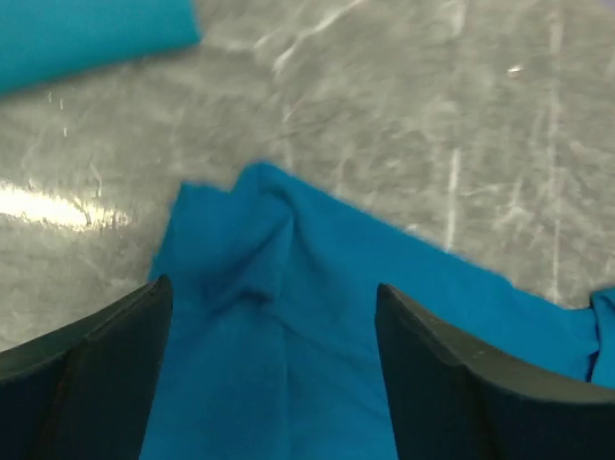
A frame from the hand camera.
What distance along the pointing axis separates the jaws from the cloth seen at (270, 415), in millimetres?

Roughly 5 mm ahead of the tips.

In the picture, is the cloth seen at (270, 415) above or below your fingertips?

In the picture, the cloth seen at (270, 415) is below the fingertips.

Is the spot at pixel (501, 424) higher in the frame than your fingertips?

No.

